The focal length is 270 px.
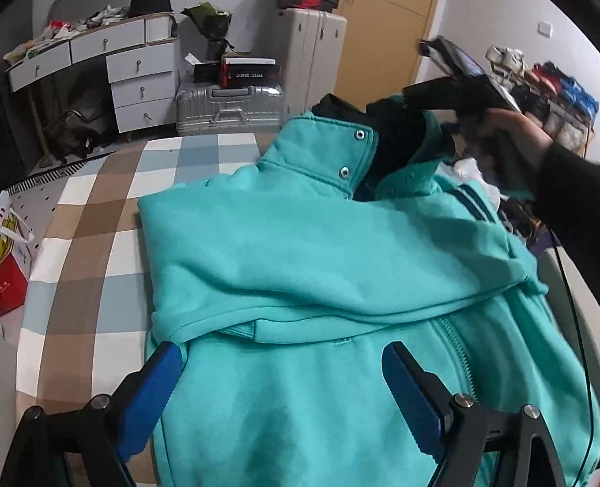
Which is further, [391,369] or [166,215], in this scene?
[166,215]

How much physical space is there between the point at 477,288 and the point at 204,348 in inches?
8.75

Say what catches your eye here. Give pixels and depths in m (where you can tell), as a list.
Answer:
- checked table (95, 218)
- large teal zip jacket (325, 289): 0.169 m

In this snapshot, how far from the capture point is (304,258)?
0.184 metres

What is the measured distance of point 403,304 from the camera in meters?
0.176

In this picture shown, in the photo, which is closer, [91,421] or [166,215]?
[91,421]

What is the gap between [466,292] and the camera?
0.194 metres

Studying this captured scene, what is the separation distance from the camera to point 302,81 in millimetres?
1161

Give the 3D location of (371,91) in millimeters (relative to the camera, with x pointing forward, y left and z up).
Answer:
(1777, -548, 1157)

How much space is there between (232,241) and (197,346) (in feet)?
0.244

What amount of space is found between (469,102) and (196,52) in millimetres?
1514

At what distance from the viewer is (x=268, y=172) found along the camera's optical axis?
259 mm

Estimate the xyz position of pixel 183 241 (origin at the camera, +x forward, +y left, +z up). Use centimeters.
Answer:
(16.9, 7.7, 0.2)

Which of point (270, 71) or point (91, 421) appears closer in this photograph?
point (91, 421)

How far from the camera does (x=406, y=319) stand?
0.180 m

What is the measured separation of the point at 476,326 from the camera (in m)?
0.187

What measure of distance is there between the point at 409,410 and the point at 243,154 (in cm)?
31.3

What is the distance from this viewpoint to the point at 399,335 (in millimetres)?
186
